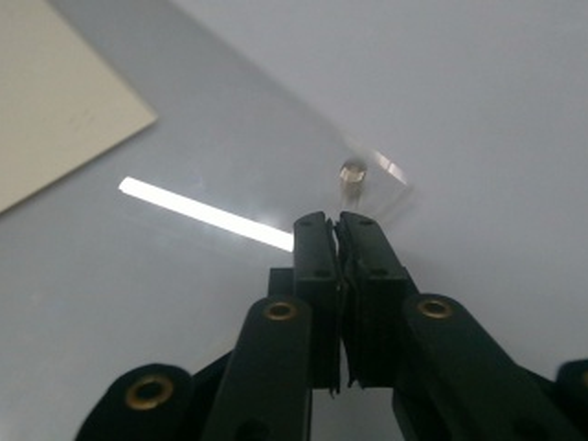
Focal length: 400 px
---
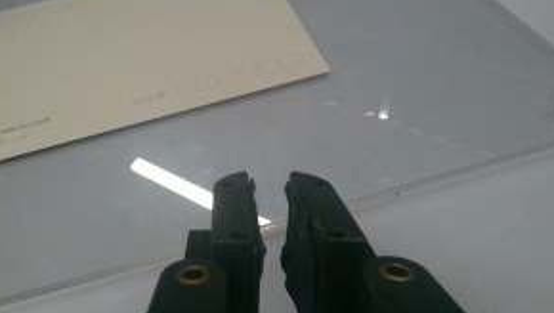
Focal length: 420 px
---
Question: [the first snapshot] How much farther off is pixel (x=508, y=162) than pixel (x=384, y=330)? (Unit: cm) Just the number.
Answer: 7.1

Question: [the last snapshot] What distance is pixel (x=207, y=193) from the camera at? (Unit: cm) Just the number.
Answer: 16.0

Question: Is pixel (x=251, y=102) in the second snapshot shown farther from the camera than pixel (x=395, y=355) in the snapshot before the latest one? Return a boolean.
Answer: true

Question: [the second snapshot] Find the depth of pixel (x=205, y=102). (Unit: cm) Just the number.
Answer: 19.2

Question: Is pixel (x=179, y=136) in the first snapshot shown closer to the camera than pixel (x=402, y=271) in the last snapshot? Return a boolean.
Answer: false

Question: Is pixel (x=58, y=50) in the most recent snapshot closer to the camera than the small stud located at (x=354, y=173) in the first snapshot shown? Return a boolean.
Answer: false

